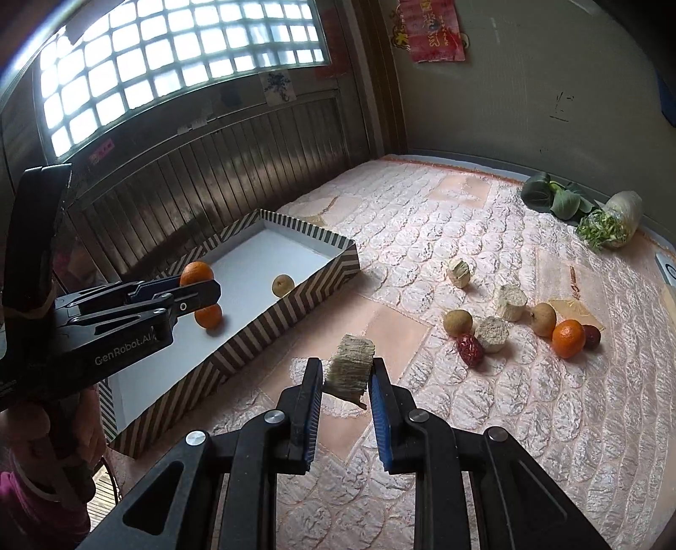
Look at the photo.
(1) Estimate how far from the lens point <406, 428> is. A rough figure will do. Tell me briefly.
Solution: Approximately 74 millimetres.
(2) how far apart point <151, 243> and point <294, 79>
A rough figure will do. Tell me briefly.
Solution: Just about 441 millimetres.
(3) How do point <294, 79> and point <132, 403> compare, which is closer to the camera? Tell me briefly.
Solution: Looks like point <132, 403>.
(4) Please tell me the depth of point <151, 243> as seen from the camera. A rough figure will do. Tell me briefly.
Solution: Estimated at 354 millimetres.
